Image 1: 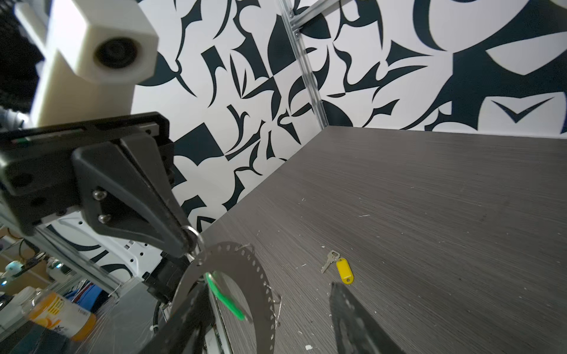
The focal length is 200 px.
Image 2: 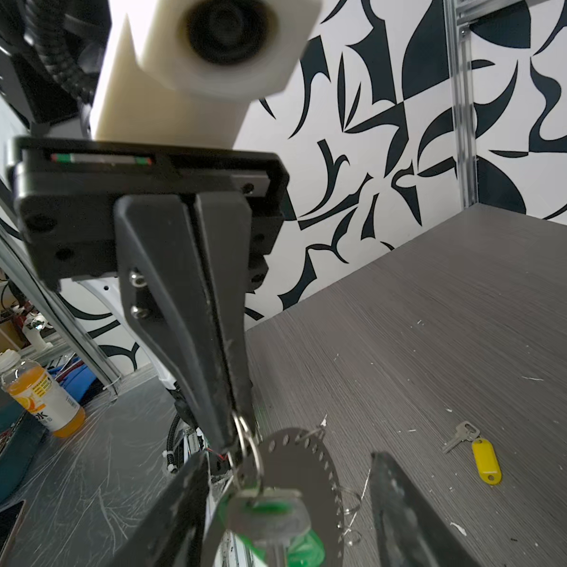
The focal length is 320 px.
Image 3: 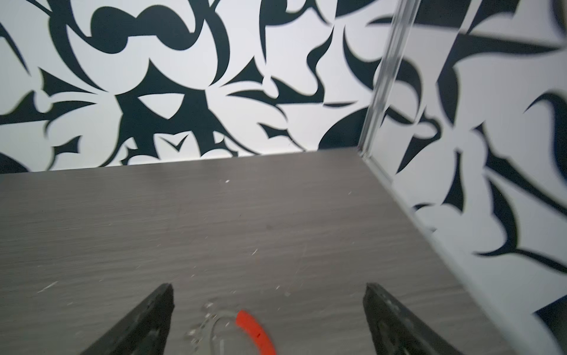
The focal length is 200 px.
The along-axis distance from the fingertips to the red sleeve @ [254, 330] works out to 9.6 cm.
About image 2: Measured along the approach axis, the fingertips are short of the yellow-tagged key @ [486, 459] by 18.1 cm.
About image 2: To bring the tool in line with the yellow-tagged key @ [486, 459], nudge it right.
